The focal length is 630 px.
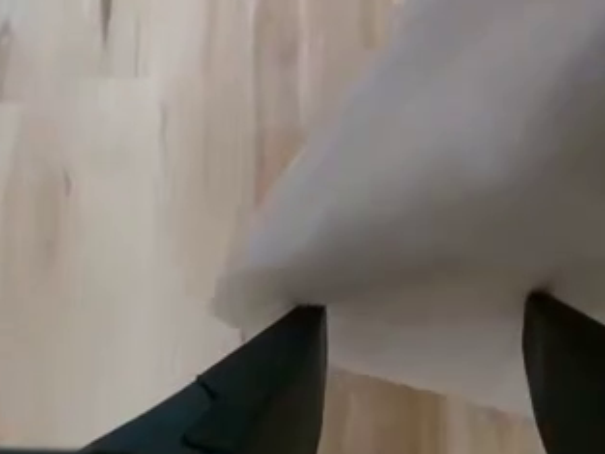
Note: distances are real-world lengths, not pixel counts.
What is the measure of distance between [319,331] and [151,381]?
107 millimetres

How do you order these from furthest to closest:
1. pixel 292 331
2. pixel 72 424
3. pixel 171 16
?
pixel 171 16, pixel 72 424, pixel 292 331

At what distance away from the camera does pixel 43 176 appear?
20.7 centimetres

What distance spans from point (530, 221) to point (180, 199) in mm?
122

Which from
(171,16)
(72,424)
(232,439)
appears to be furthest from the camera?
(171,16)

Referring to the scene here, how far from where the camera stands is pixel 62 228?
200 mm

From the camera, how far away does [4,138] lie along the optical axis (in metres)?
0.212

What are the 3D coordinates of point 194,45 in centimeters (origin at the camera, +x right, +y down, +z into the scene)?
(-3.7, -6.3, 22.3)

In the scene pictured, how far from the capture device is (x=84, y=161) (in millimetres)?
208

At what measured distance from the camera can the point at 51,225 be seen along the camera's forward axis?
0.659ft

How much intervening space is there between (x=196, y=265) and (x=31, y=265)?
49 mm

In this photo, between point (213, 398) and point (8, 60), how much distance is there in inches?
7.59

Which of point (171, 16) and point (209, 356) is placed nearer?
point (209, 356)

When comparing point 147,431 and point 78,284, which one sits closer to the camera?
point 147,431

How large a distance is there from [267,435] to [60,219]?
0.155 m

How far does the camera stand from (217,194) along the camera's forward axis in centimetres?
20.1

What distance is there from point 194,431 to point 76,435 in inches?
5.27

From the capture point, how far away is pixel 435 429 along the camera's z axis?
173mm

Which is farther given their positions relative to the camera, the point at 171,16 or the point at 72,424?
the point at 171,16

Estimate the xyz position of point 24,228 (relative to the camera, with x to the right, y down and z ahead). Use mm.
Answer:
(-84, 1, 201)

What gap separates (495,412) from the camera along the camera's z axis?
0.174 m

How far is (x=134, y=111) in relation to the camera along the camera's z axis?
214mm

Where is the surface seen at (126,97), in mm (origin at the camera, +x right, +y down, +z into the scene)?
(-58, -43, 216)
